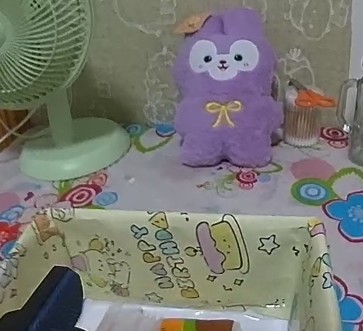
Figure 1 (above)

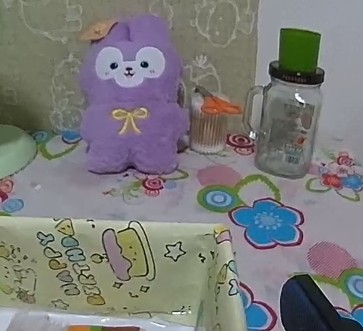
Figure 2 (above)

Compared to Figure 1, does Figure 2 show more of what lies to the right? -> yes
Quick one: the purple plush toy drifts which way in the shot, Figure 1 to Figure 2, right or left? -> left
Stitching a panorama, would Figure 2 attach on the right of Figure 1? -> yes
